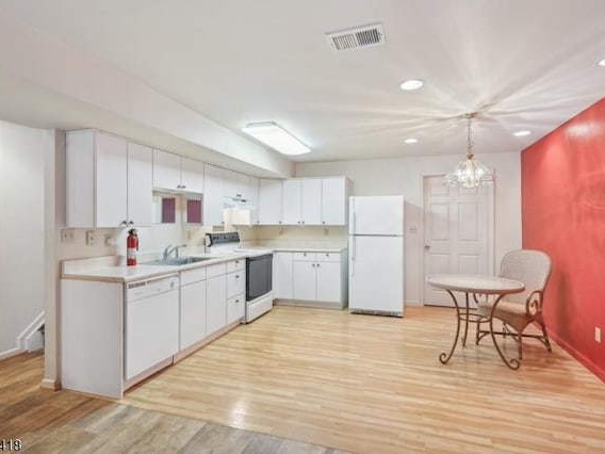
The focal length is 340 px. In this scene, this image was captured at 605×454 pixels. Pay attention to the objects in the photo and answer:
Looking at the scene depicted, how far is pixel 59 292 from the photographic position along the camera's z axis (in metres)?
2.71

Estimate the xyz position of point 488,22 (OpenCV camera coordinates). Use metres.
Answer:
(0.99, -1.08, 1.79)

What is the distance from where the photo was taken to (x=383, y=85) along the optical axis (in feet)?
8.51

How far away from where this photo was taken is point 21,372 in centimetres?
300

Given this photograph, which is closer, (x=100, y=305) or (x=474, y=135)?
(x=100, y=305)

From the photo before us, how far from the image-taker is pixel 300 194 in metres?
5.49

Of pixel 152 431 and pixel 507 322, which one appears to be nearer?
pixel 152 431

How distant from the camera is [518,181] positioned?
4.92m

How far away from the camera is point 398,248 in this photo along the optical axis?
4730 mm

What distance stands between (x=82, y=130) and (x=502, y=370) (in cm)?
411

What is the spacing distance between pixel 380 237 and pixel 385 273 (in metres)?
0.52

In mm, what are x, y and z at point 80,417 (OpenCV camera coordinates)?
(-1519, 1300, 2327)

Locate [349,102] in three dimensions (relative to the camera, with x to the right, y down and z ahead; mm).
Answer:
(416, -1087, 2962)

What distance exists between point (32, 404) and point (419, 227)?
4938 mm

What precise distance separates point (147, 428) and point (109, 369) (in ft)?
2.10

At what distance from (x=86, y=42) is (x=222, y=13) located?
0.88 m

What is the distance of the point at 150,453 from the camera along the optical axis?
6.42ft

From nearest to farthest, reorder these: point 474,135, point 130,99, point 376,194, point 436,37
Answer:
point 436,37 → point 130,99 → point 474,135 → point 376,194

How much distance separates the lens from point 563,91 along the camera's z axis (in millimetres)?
2660

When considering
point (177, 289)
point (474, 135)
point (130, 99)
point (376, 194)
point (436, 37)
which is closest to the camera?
point (436, 37)

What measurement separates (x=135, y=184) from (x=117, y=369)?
1561mm

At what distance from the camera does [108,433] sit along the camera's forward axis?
2147mm

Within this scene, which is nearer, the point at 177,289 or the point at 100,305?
the point at 100,305
